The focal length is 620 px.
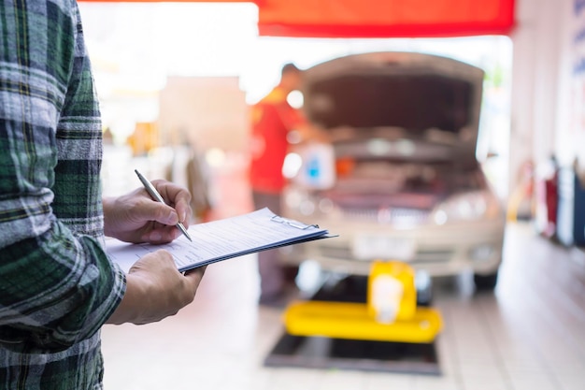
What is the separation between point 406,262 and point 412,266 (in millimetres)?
50

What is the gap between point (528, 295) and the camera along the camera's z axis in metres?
4.71

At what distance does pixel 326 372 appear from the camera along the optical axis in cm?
312

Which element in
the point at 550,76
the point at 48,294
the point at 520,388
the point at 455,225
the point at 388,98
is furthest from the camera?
the point at 550,76

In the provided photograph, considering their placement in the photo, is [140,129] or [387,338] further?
[140,129]

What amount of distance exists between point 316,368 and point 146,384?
85cm

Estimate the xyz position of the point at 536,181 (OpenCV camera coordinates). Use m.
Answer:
(3.11, -0.17, 7.85)

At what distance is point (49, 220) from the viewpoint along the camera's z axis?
2.20 ft

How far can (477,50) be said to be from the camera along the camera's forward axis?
8.55 m

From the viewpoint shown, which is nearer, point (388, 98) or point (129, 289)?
point (129, 289)

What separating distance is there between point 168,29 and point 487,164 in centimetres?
438

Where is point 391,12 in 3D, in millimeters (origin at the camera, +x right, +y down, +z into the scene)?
(1077, -1990, 6738)

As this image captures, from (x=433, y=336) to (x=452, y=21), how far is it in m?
4.50

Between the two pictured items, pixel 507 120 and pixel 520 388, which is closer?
pixel 520 388

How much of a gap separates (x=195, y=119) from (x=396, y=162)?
193 centimetres

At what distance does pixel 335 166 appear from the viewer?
204 inches

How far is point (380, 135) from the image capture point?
17.0 feet

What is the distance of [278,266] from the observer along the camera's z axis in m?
4.40

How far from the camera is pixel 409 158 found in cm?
521

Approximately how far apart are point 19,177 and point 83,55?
8.2 inches

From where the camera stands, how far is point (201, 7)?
677 centimetres

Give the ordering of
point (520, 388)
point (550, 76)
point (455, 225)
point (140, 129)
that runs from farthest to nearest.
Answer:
point (550, 76) > point (140, 129) > point (455, 225) > point (520, 388)

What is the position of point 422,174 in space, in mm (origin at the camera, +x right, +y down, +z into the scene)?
(1102, -174, 5215)
